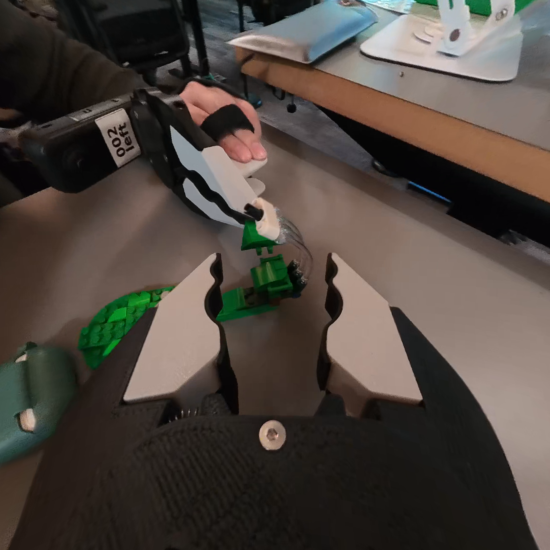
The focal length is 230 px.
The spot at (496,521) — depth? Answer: 4.2 cm
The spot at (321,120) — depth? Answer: 173.3 cm
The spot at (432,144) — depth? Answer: 21.7 cm
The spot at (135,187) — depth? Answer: 26.5 cm
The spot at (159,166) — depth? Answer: 21.7 cm
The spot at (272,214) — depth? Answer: 11.9 cm
